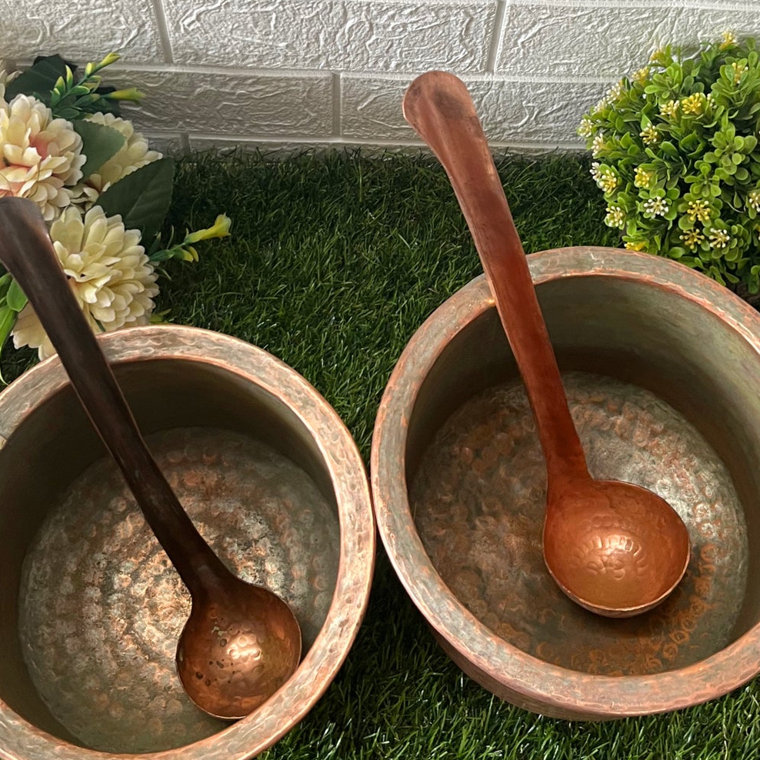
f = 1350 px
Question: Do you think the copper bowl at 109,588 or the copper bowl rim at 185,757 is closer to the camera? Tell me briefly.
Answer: The copper bowl rim, it seems.

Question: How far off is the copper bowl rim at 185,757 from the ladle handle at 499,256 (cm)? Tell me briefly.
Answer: Looks like 28.8 cm.

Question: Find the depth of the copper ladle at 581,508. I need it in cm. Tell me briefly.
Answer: Its depth is about 77.5 cm.

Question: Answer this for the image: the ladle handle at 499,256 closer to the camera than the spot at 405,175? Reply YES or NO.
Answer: YES

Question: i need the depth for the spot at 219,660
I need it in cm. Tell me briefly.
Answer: Looks like 73.2 cm.

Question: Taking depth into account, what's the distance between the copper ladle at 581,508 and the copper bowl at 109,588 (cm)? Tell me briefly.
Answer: Close to 27.7 cm.

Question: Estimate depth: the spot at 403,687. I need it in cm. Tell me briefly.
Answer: The camera is 80.2 cm from the spot at 403,687.

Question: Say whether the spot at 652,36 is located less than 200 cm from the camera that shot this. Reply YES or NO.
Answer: YES

